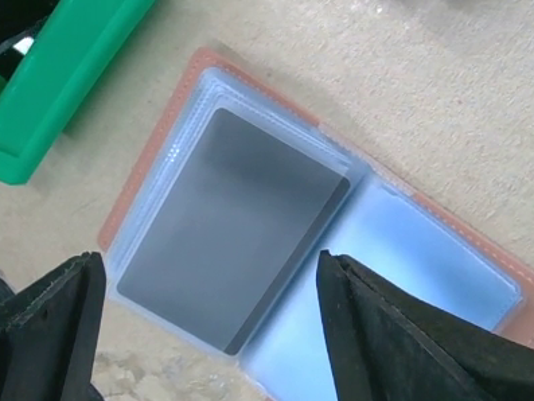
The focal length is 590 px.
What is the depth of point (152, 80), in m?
0.26
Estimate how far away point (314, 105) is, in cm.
22.3
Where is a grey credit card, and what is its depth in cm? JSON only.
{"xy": [253, 199], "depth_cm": 21.0}
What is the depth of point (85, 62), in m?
0.23
